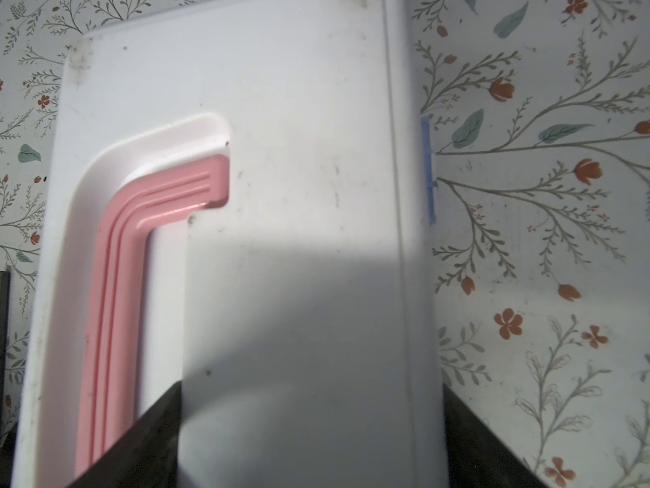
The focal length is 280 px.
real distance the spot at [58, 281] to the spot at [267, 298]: 7.9 centimetres
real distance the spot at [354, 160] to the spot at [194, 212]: 5.3 centimetres
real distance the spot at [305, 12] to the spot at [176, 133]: 5.7 centimetres
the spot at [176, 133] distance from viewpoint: 9.6 centimetres
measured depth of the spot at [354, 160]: 8.1 centimetres
